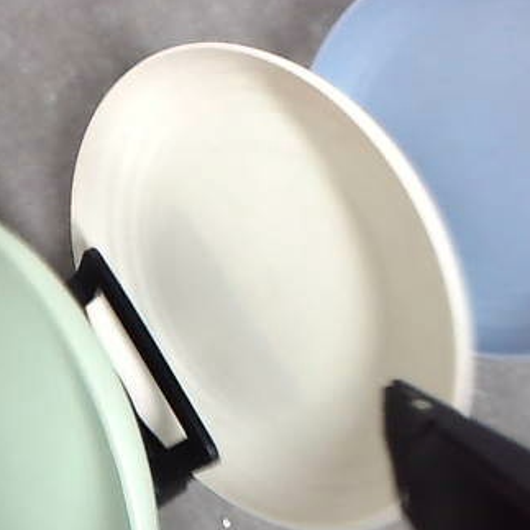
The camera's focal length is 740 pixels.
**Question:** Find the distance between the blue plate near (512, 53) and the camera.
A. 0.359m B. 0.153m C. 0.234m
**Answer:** A

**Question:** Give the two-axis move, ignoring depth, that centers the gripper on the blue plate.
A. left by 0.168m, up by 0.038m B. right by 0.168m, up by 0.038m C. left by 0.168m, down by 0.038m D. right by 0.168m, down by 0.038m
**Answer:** B

